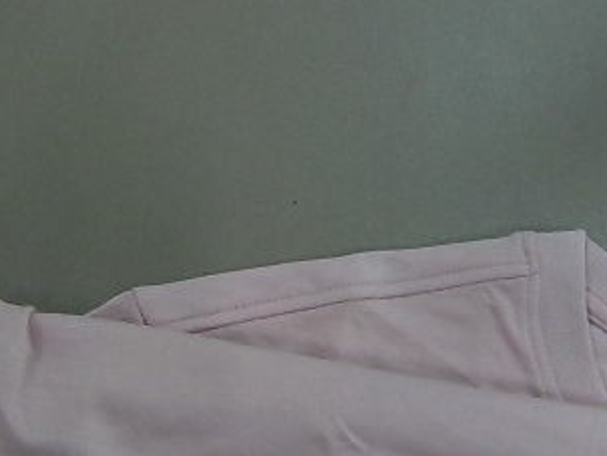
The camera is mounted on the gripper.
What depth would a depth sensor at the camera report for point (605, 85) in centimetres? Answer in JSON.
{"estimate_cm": 35.4}
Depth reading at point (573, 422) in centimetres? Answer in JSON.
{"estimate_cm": 29.9}
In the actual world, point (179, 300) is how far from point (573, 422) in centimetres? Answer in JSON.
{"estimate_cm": 12.7}
